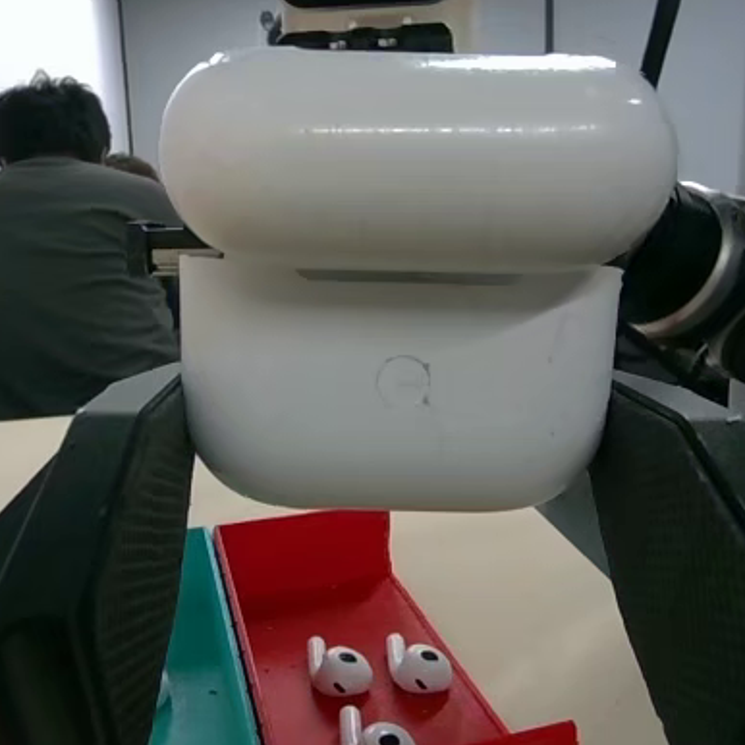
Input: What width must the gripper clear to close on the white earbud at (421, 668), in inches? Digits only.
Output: 1.0
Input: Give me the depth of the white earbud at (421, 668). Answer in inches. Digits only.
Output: 10.9
